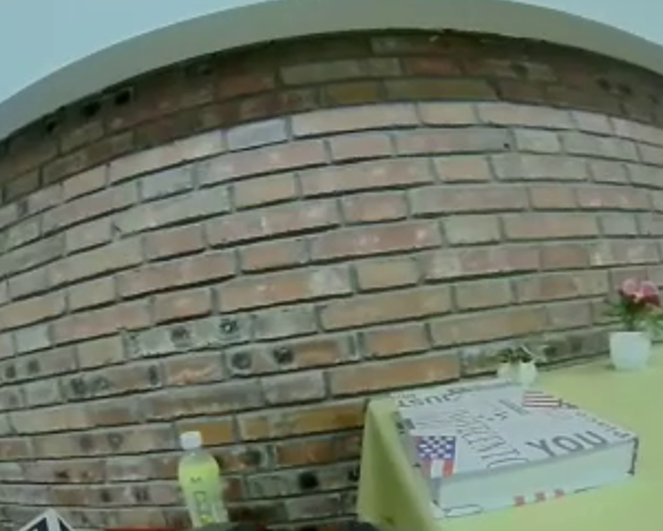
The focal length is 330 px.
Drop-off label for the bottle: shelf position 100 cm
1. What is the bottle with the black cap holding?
The cap is white; it holds yellow-green liquid.
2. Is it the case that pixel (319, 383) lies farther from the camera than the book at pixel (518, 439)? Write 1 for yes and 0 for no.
1
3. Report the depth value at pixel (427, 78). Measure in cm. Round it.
66
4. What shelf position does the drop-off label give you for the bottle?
The label gives a shelf position of 100 cm.
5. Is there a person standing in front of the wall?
No, nobody is visible.
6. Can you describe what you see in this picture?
A thick white book with printed lettering and small potted plants sit on a yellow-green covered table by a brick wall, with a bottle of yellow-green liquid nearby.
